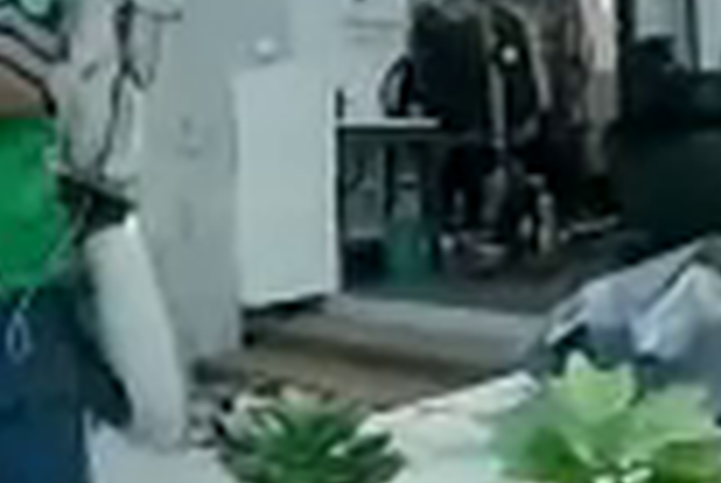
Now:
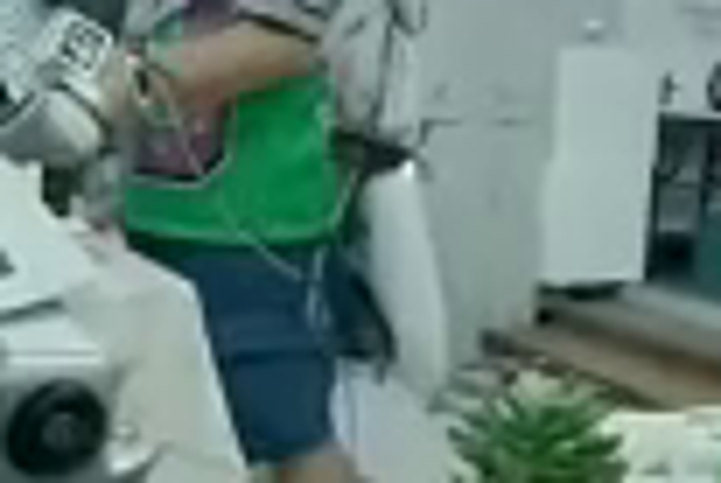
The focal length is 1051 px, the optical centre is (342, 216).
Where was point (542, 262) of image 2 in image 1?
[241, 285]
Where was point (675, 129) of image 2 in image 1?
[353, 140]
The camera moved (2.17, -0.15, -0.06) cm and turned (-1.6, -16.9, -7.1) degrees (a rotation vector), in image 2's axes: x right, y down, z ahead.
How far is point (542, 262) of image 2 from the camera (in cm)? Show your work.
Match in image 1: (241, 285)
Lens distortion: small
With the camera's turn undone = (241, 285) rotated by (1.6, 16.9, 7.1) degrees = (547, 263)
Parallax in x = 547 - 542 = 5 px, too small to triangulate
Depth by eye: about 435.0 cm
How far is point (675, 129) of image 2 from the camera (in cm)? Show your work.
Match in image 1: (353, 140)
Lens distortion: too large to triangulate
Depth by eye: about 493.1 cm
